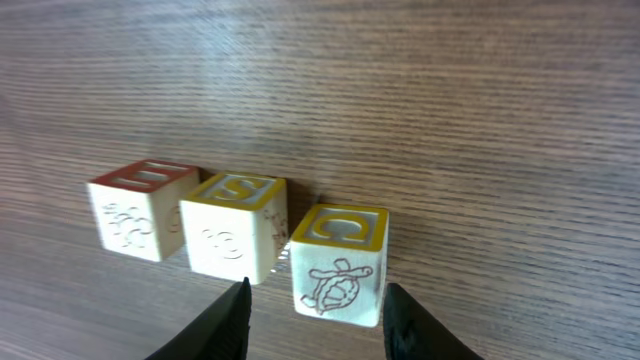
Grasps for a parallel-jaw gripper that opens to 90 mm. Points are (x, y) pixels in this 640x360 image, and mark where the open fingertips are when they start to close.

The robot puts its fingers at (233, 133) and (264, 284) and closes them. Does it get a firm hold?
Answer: Yes

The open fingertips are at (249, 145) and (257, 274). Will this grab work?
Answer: Yes

